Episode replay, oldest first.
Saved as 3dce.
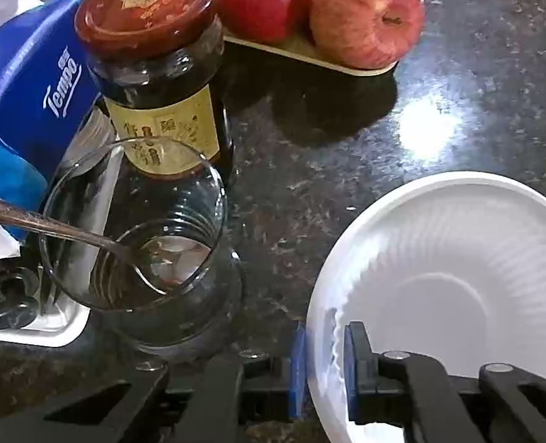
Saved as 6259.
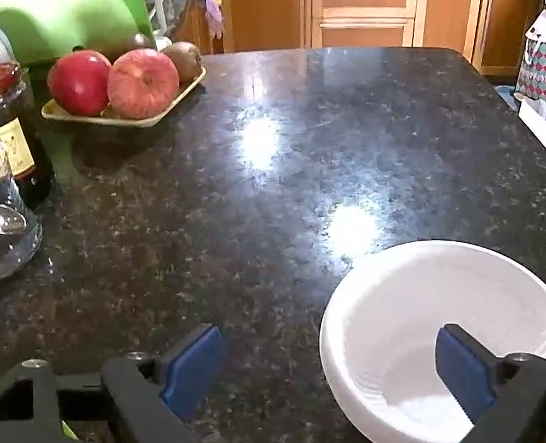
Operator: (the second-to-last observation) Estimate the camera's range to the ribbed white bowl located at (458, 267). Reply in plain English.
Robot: The camera is 7.0 in from the ribbed white bowl located at (458, 267).
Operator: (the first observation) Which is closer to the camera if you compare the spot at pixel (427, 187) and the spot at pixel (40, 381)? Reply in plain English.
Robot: The nearer one is the spot at pixel (427, 187).
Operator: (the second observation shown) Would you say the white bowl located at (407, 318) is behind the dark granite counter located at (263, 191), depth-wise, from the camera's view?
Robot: No.
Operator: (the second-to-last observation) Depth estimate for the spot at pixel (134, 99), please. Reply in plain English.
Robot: The spot at pixel (134, 99) sits about 7.8 in away.
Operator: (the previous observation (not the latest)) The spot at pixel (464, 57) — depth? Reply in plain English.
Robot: Roughly 13.7 in.
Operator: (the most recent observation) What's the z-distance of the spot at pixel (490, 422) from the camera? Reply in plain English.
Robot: The depth is 2.7 in.
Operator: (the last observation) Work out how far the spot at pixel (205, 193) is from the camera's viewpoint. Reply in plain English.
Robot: The spot at pixel (205, 193) sits about 16.0 in away.
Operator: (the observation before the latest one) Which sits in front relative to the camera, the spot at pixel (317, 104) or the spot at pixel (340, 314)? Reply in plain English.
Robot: The spot at pixel (340, 314) is in front.
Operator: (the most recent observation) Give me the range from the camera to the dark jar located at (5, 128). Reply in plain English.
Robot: I'd estimate 14.1 in.
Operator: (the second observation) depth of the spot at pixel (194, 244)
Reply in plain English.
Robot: Somewhere near 14.2 in.
